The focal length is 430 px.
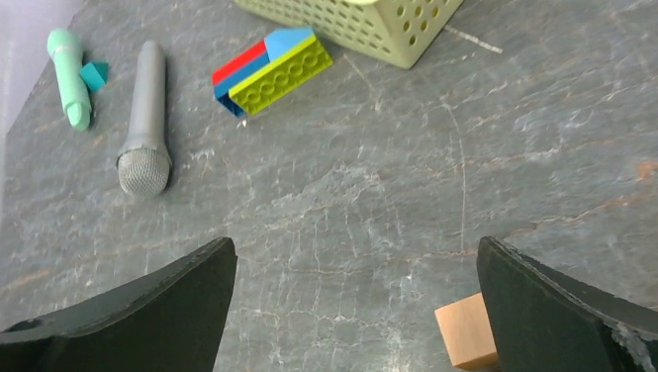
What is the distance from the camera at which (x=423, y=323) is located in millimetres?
254

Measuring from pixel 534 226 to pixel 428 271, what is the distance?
0.070 metres

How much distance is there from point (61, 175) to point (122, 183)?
0.673 feet

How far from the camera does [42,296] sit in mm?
467

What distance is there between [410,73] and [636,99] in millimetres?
161

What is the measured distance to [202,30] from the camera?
54.9 centimetres

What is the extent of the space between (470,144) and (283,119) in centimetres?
17.9

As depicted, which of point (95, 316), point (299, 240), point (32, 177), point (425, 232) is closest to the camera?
point (95, 316)

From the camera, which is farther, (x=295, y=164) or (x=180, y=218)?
(x=180, y=218)

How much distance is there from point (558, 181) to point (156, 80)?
1.443 ft

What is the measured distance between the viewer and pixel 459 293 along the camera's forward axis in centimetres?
25.0

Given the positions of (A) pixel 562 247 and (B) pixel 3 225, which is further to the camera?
(B) pixel 3 225

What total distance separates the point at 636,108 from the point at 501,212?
102 mm

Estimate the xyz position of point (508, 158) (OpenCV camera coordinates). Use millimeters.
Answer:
(117, -18, 272)

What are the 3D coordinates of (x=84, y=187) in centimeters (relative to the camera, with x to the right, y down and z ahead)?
(-28.6, 0.2, 52.2)

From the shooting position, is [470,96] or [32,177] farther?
[32,177]

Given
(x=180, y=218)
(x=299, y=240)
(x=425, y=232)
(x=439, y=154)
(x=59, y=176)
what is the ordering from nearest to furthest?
(x=425, y=232)
(x=439, y=154)
(x=299, y=240)
(x=180, y=218)
(x=59, y=176)

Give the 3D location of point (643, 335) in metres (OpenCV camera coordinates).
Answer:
(0.049, 0.023, 0.062)

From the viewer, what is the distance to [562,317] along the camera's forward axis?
83 mm

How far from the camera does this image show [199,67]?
1.682ft

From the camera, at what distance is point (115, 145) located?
52.9 cm

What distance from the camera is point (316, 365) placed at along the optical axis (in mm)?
277

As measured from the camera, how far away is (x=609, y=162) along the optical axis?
0.785 feet
